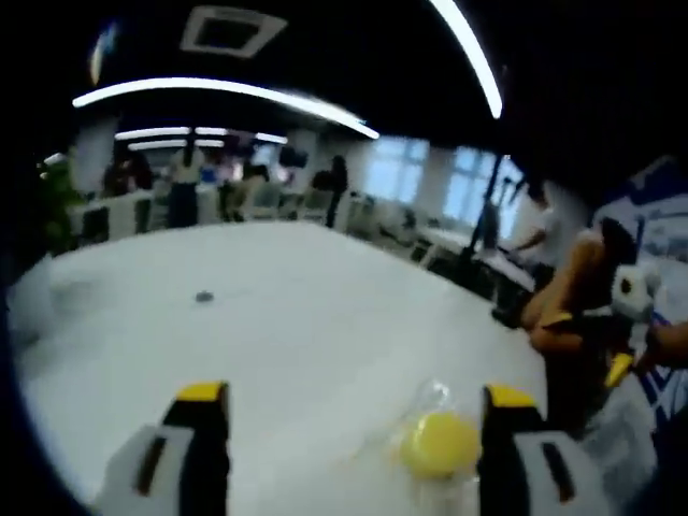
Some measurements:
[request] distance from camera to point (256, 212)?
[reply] 221.0 centimetres
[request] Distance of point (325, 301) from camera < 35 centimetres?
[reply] no
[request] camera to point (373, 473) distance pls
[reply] 16.0 centimetres
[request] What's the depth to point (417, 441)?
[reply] 16.6 centimetres
